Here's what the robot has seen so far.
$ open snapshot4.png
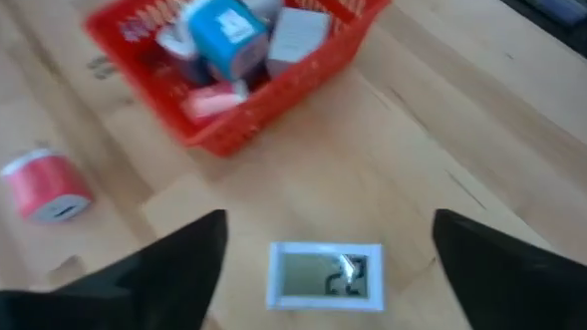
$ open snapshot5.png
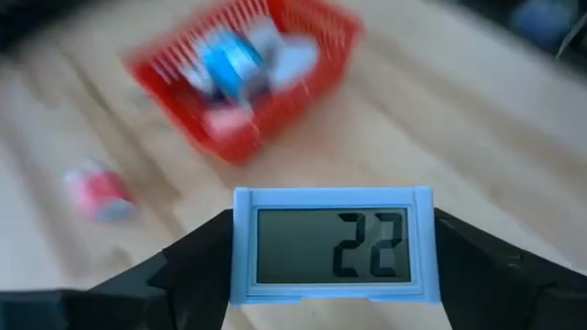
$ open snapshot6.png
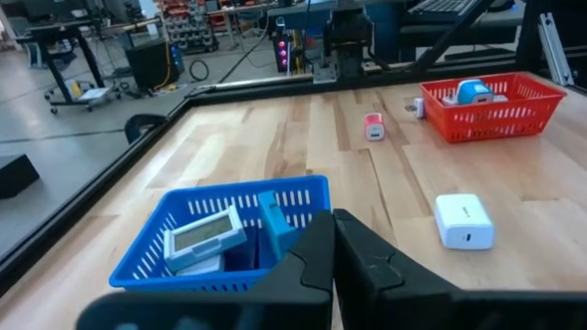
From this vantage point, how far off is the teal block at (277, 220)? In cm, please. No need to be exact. 25
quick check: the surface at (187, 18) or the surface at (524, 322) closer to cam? surface at (524, 322)
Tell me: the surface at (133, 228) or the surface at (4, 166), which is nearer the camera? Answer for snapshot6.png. surface at (133, 228)
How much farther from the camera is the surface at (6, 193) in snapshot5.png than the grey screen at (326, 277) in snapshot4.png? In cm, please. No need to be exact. 10
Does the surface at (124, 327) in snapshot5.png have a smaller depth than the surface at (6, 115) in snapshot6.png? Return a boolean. True
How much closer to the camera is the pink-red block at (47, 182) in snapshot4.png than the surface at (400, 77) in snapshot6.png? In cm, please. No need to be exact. 49
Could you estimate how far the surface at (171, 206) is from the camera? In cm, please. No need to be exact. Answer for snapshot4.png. 20
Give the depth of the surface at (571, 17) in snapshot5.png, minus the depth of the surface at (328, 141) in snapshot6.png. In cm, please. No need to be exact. -21
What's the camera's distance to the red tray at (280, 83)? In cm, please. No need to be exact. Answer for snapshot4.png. 17
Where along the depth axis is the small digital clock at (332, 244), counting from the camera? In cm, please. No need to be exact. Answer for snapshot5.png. 9
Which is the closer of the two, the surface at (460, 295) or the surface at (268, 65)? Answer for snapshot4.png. surface at (460, 295)
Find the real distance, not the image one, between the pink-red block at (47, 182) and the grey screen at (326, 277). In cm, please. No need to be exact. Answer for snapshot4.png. 17
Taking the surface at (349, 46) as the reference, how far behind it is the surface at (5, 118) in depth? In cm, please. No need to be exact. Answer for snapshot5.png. 7
